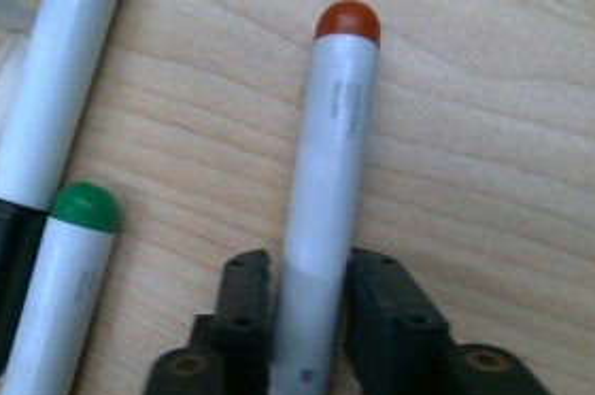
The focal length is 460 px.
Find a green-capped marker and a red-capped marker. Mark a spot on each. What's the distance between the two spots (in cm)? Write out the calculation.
Green-capped marker: at (62, 298), depth ≈ 10.5 cm
Red-capped marker: at (326, 179), depth ≈ 9.8 cm
Gap in the image plane ≈ 6.4 cm
Depth gap = 10.5 − 9.8 = 0.7 cm
Total distance = √(gap in the image plane² + depth gap²) = √(6.4² + 0.7²) = 6.4 cm
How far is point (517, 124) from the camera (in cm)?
10.8
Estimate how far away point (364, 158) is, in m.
0.101
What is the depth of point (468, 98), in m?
0.109
